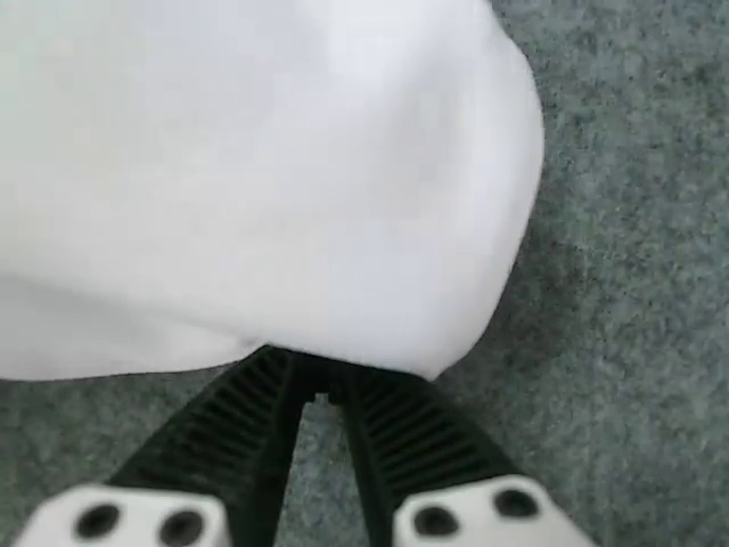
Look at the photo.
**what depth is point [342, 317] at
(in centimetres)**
11.1

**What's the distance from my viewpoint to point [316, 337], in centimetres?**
11.1

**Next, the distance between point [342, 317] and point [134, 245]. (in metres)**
0.053

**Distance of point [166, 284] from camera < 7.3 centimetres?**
no

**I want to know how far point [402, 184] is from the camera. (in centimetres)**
11.9

